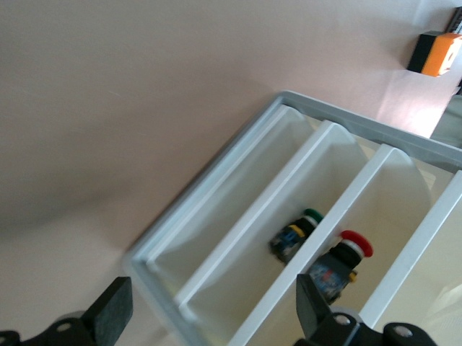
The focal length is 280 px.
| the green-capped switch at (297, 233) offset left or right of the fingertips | 8 centimetres right. |
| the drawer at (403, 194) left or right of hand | Right. |
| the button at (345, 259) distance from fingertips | 17 centimetres. |
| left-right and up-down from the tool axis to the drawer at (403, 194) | 19 centimetres right, 3 centimetres up. |
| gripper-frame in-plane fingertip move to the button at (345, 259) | 12 centimetres right, 3 centimetres down. |
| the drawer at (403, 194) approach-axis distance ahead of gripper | 13 centimetres. |
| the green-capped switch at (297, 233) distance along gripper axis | 13 centimetres. |
